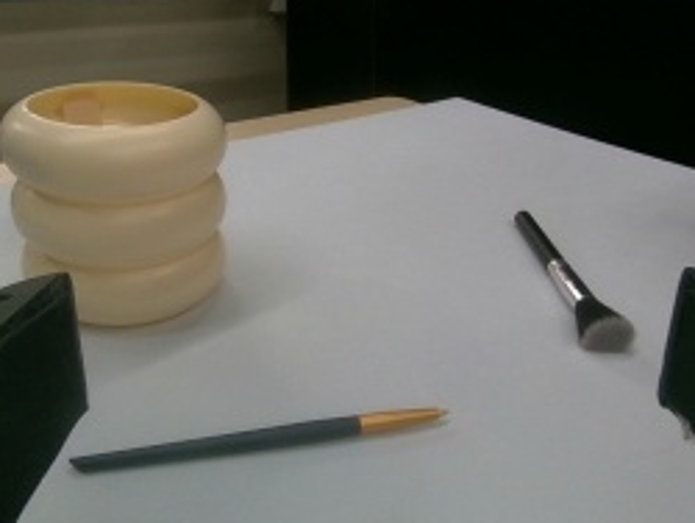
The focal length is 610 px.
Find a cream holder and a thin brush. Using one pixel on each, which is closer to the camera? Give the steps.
Cream holder: at (112, 146), depth ≈ 24.8 cm
Thin brush: at (604, 326), depth ≈ 30.0 cm
Compare the depths: 24.8 < 30.0
Answer: cream holder
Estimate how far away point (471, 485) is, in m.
0.224
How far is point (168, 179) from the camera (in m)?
0.262
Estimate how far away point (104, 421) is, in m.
0.241
